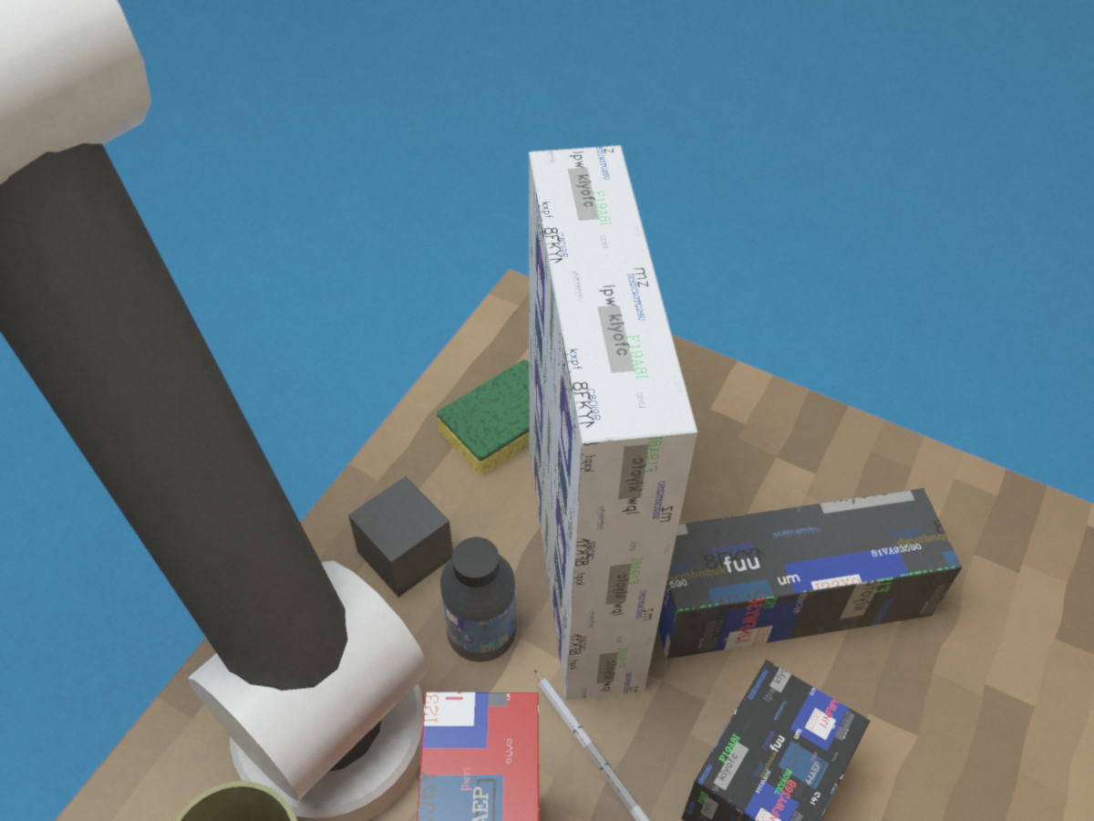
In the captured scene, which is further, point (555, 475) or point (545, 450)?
point (545, 450)

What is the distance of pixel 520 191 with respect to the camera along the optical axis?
2.17 metres

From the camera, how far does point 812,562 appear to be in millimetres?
715

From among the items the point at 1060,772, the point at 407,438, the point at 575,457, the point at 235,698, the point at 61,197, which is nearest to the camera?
the point at 61,197

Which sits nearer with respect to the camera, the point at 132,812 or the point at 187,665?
the point at 132,812

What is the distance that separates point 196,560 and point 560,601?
262mm

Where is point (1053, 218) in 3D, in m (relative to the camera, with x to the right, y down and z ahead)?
(1.023, -0.388, 2.142)

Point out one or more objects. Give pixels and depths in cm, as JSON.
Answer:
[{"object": "sponge", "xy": [490, 419], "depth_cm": 84.3}]

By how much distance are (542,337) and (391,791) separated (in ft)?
0.98

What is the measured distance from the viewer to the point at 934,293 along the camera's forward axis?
6.581 ft

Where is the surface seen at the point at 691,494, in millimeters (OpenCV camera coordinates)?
(113, 66, 832)

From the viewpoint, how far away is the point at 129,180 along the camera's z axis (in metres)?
2.18

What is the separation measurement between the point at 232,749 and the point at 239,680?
0.11 m

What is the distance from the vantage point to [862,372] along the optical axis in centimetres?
188.1

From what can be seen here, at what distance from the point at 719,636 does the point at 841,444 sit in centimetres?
22.1

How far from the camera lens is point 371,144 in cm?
226.0

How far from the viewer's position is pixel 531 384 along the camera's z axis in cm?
77.7

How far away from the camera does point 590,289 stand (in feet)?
1.82
